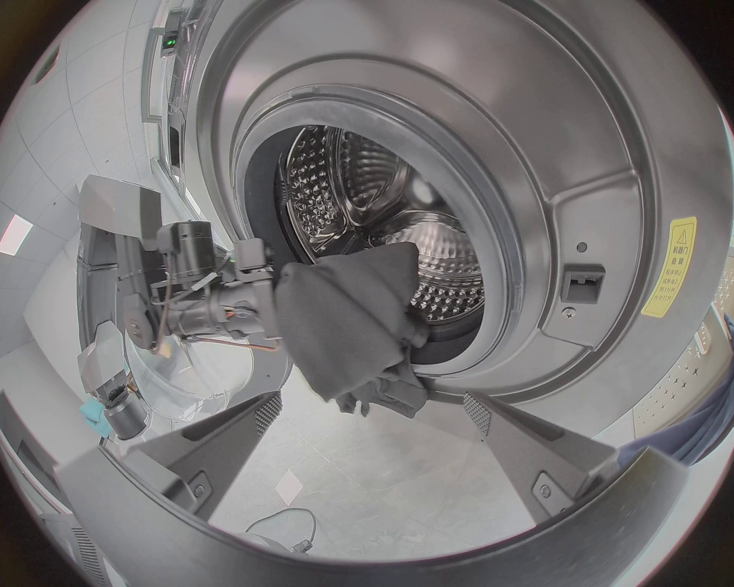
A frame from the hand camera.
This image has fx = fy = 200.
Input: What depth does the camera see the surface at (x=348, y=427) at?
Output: 52.7 centimeters
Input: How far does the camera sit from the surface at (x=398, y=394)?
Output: 26.2 centimeters
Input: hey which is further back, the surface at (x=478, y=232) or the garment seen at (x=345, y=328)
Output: The garment seen at (x=345, y=328)
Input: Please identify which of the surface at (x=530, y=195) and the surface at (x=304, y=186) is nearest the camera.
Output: The surface at (x=530, y=195)
